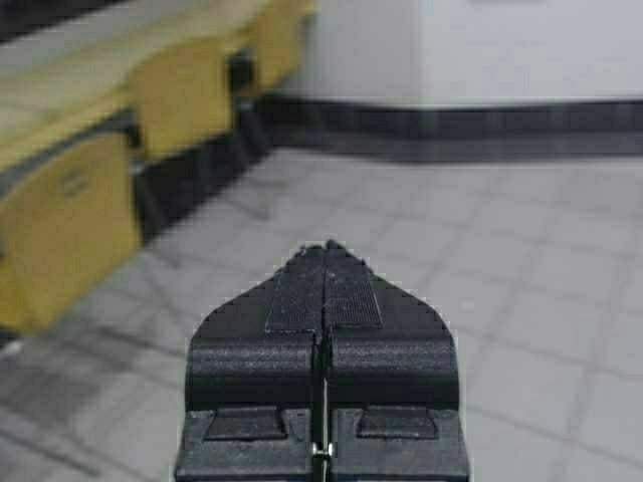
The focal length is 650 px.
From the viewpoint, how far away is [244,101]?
106.62 inches

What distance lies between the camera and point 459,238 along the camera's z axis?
230.1 centimetres

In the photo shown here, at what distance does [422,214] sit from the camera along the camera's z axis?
247.0 cm

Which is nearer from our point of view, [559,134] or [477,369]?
[477,369]

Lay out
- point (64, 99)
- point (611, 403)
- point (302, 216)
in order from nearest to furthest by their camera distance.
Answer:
point (611, 403)
point (64, 99)
point (302, 216)

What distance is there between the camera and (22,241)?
131.8cm

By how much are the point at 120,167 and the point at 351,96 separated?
5.631 feet

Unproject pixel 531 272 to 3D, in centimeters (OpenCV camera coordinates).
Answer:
(58.4, 15.2, 208.5)

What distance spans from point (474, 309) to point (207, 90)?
1158 millimetres

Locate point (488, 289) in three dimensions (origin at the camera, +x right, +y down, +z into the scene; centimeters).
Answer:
(43.4, 20.1, 203.3)

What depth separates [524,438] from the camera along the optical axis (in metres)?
1.537

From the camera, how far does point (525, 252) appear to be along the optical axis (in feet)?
7.165

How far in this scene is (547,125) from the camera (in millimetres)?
2894

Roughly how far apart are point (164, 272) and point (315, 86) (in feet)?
4.133

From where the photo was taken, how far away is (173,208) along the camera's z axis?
2.731m

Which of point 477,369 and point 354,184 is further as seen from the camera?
point 354,184

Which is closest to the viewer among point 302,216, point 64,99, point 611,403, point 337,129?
point 611,403

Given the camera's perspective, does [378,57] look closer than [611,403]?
No

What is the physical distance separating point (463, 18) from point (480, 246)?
3.415ft

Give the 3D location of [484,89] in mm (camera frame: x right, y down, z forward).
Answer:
(590, -598, 2847)

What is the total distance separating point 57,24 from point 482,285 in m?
1.951

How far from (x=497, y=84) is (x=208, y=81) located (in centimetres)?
128.8

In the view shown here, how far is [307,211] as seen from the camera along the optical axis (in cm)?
259.5
